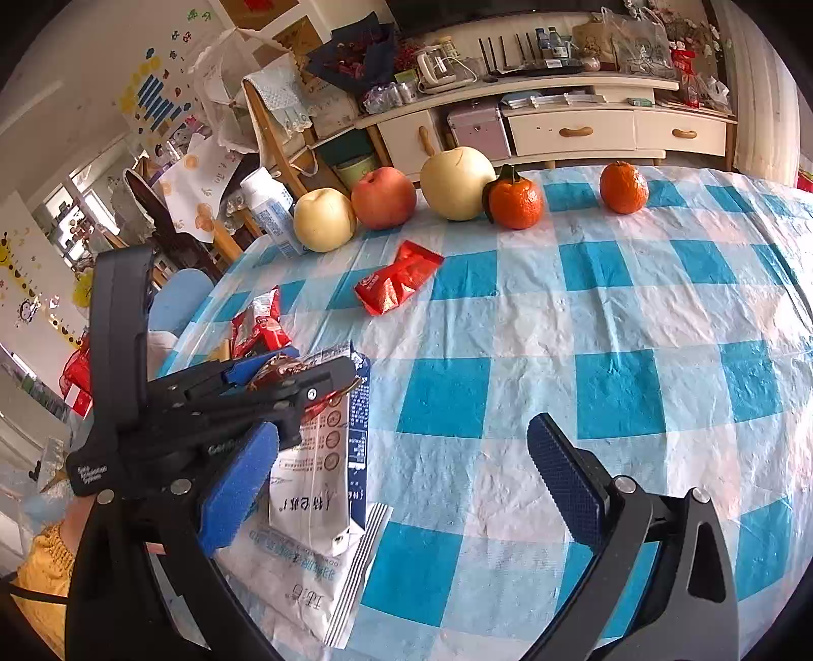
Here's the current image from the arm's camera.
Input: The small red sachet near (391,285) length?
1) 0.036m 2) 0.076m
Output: 2) 0.076m
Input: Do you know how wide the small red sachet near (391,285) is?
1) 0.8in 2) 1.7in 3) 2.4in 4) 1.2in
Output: 4) 1.2in
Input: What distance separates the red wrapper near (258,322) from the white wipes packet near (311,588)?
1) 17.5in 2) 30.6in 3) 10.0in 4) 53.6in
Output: 3) 10.0in
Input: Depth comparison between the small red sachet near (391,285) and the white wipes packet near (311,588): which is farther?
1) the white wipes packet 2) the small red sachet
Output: 2) the small red sachet
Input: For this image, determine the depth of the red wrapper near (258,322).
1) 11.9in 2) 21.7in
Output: 1) 11.9in
